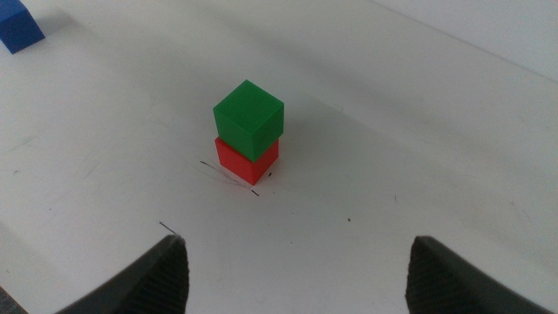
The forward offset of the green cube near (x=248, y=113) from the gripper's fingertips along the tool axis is 263 millimeters.
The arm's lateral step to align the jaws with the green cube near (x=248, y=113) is 35 millimeters to the left.
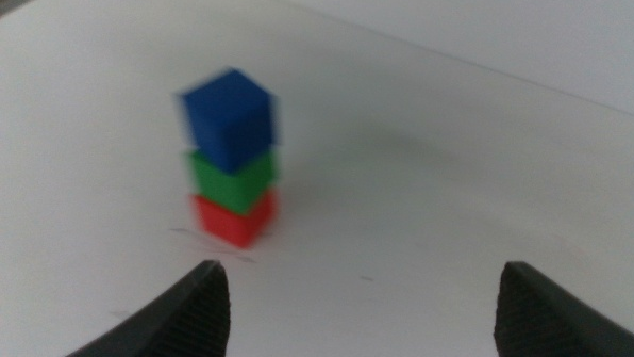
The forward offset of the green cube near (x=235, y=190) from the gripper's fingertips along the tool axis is 237 millimeters.
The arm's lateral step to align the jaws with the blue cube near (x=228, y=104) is 86 millimeters to the left.
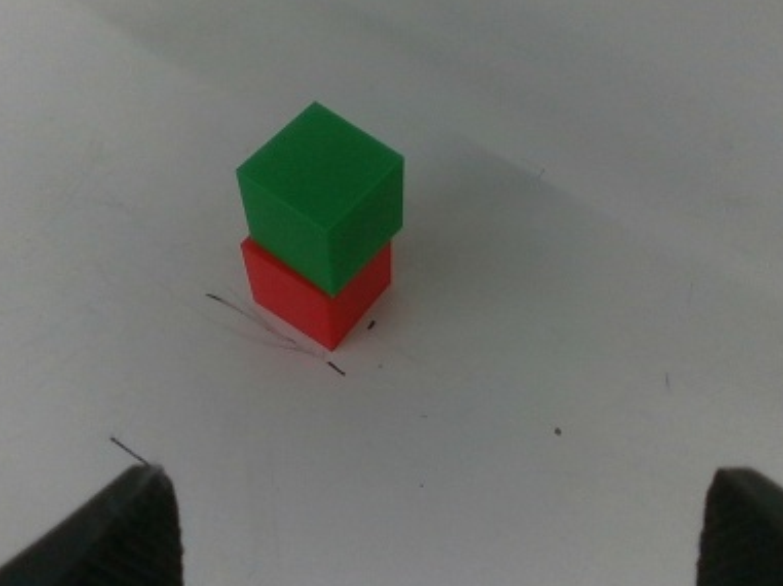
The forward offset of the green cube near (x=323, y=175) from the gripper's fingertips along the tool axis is 266 millimeters.
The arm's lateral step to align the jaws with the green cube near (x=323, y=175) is 35 millimeters to the left.
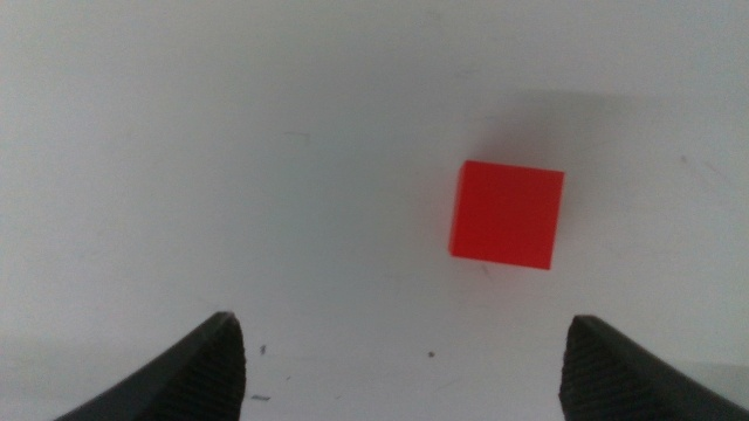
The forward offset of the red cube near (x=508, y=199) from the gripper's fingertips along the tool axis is 149 millimeters.
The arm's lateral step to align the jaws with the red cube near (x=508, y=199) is 60 millimeters to the right.
